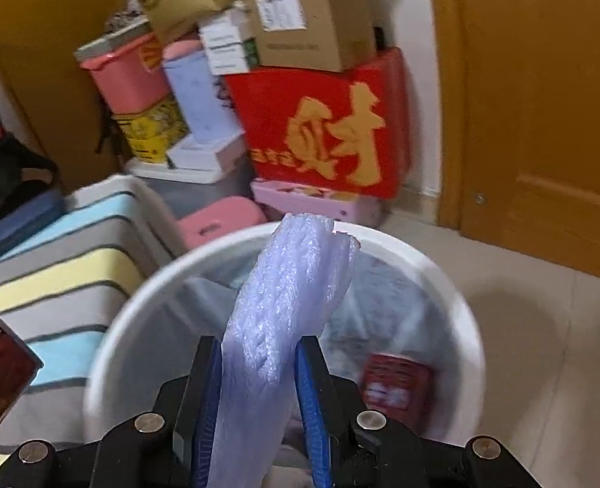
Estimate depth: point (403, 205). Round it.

The camera is 103 cm from point (403, 205).

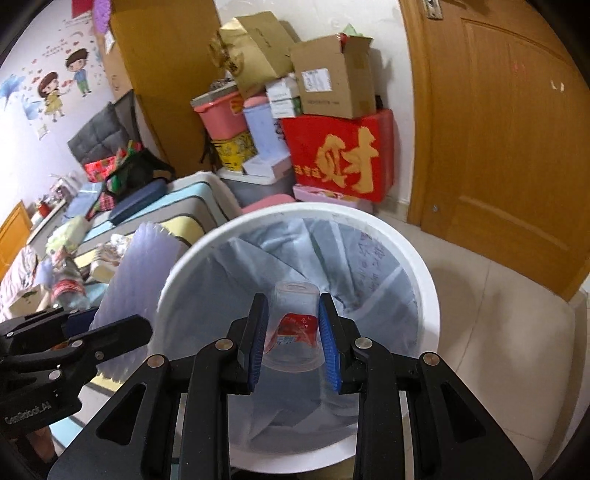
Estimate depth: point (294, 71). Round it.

The camera is 61 cm from point (294, 71).

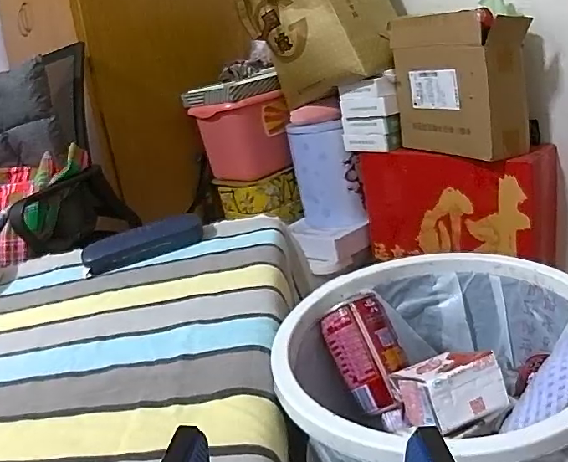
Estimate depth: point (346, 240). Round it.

The camera is 114 cm from point (346, 240).

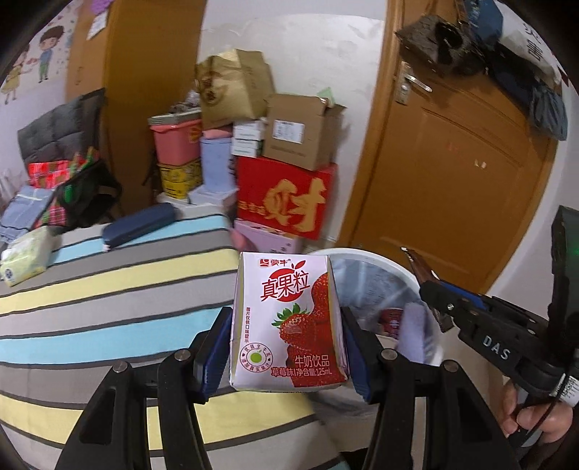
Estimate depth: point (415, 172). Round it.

The camera is 72 cm from point (415, 172).

